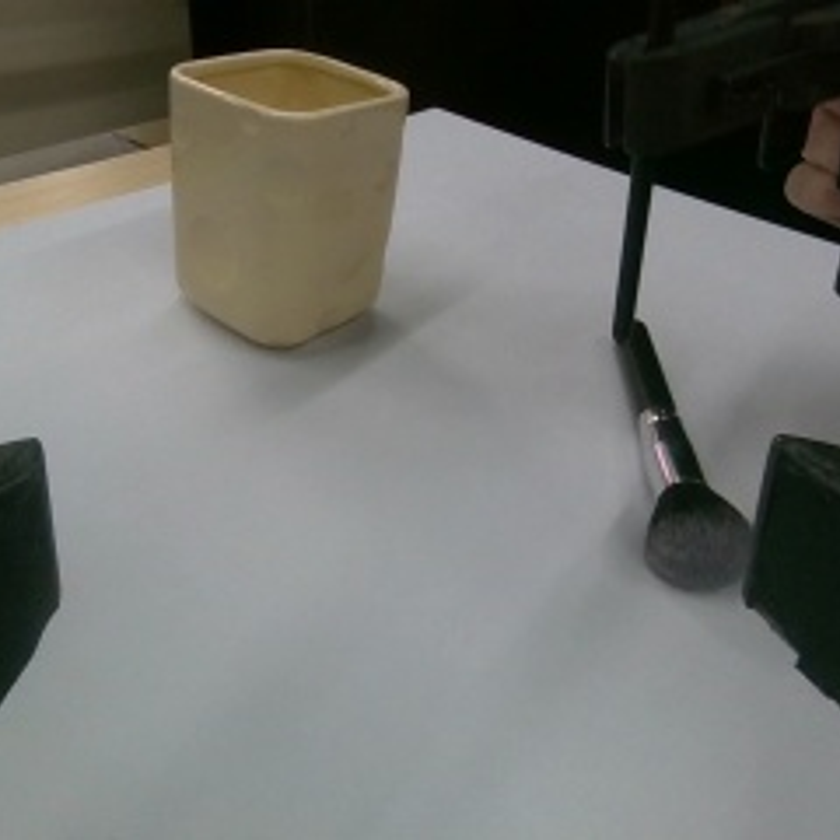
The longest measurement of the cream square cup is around fourteen centimetres.
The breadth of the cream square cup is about ten centimetres.
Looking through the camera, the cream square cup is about twenty-eight centimetres away.
